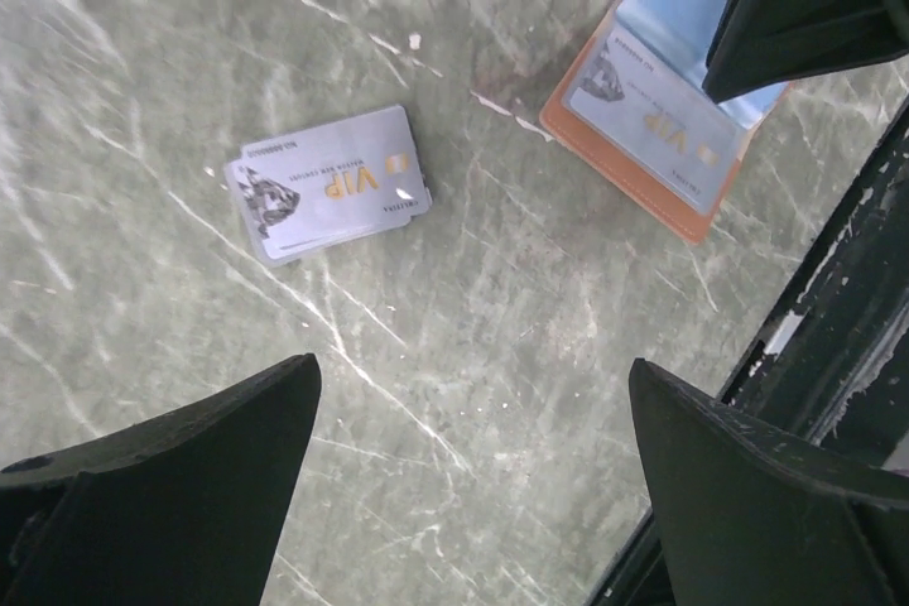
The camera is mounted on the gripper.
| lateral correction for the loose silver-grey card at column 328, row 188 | left |
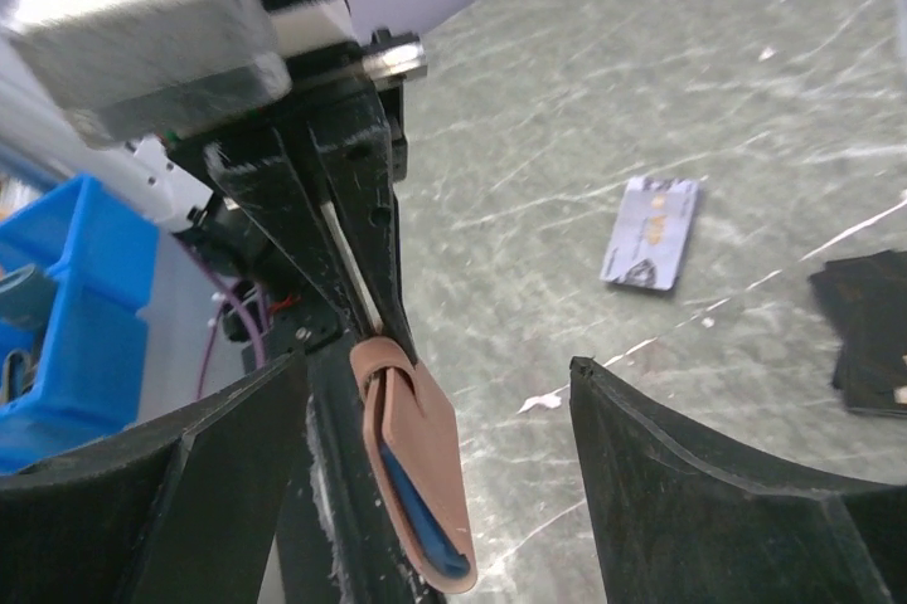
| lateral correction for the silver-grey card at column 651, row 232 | right |
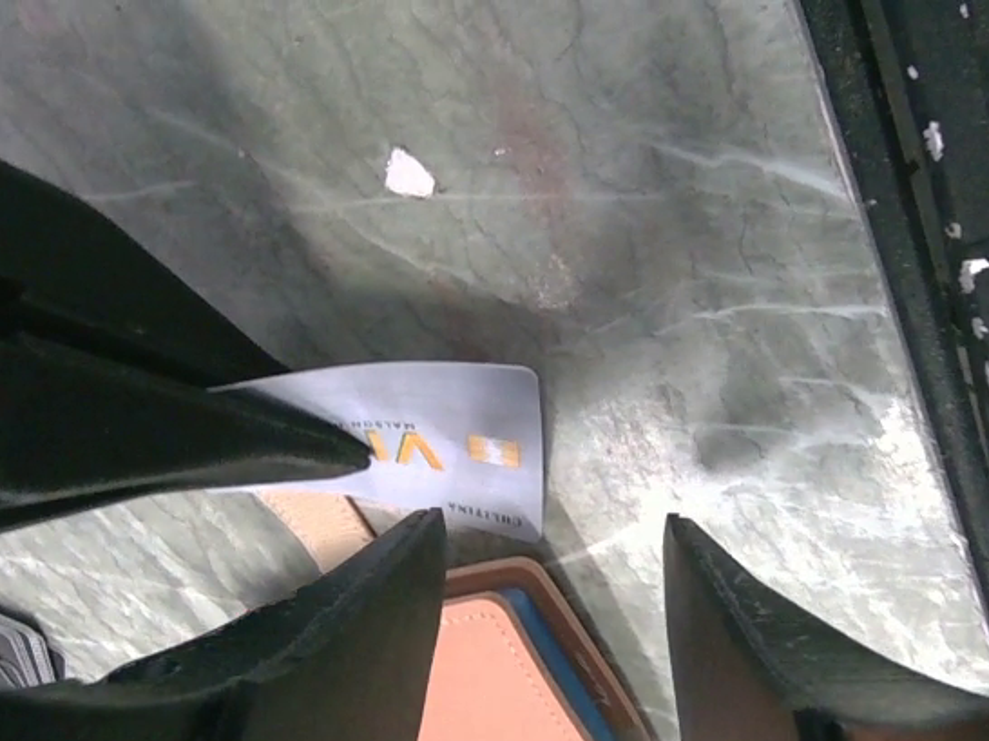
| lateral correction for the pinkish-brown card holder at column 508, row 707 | left |
